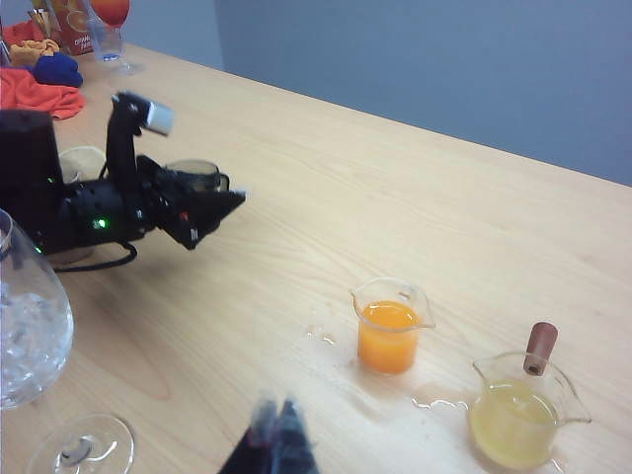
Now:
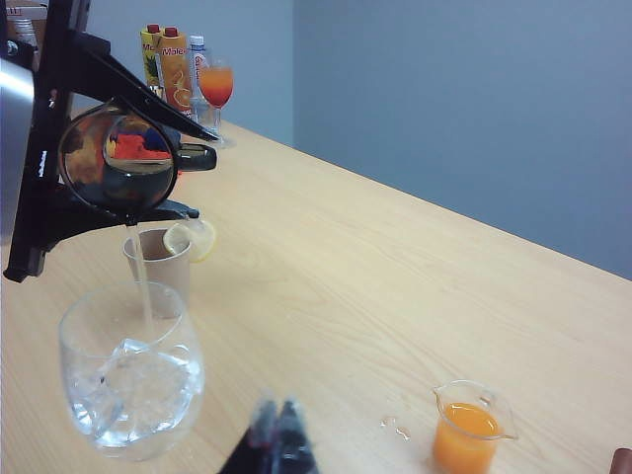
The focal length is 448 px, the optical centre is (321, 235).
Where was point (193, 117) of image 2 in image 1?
[92, 43]
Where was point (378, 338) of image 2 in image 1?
[303, 252]
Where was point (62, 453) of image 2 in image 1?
out of view
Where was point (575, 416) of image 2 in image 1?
[496, 299]
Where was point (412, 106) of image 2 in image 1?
[340, 12]
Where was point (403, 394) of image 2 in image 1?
[328, 302]
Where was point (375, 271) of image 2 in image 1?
[300, 185]
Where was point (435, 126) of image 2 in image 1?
[367, 33]
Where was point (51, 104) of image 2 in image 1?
moved
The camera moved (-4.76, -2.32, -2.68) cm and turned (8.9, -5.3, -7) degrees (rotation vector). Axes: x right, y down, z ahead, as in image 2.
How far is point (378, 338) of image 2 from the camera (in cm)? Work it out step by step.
Match in image 1: (303, 252)
Lens distortion: small
Without the rotation = (303, 252) rotated by (-8.9, 5.3, 7) degrees = (338, 323)
Shift in x = 338 − 378 = -40 px
Pixels from centre = 338 − 321 = 17 px
Depth = (focal length × move right − pixels from centre × move ahead) / shift = (448 × (-4.76) − 17 × (-2.68)) / (-40) = (-2132.48 − (-45.56)) / (-40) = -2086.92 / (-40) = 52.2 cm
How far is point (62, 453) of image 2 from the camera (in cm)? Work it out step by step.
Match in image 1: out of view, so can't triangulate
Depth by eye ≈ 38.8 cm
